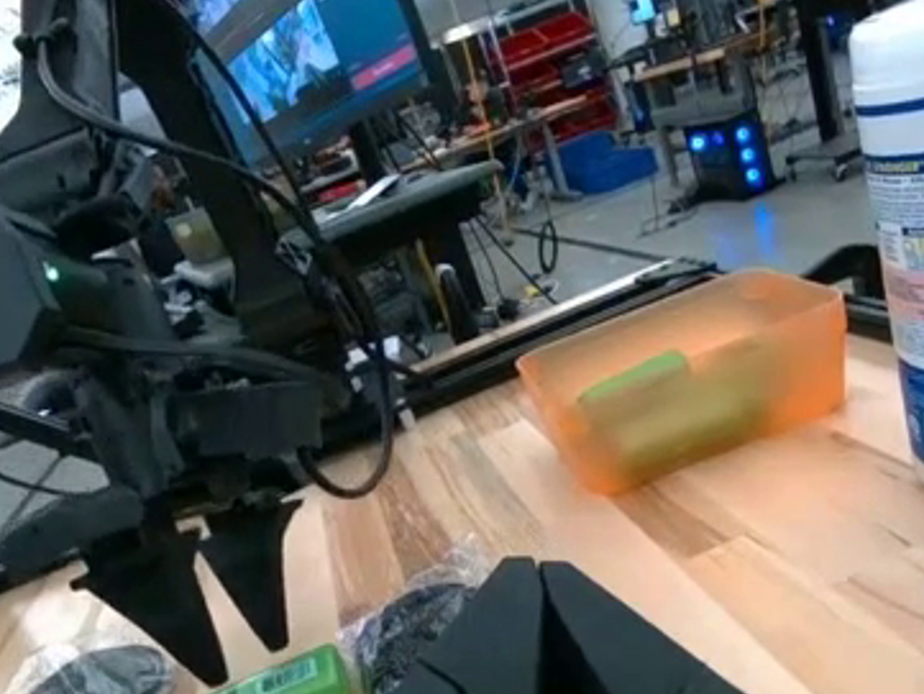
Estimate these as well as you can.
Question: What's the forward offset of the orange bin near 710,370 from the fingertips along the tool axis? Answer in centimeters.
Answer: 36.5 cm

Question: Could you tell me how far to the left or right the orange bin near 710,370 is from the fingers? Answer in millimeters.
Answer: Right by 132 mm

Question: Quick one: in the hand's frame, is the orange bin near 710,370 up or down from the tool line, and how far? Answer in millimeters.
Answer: Down by 67 mm

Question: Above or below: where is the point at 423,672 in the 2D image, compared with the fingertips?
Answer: Below

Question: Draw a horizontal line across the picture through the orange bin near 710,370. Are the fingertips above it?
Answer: No

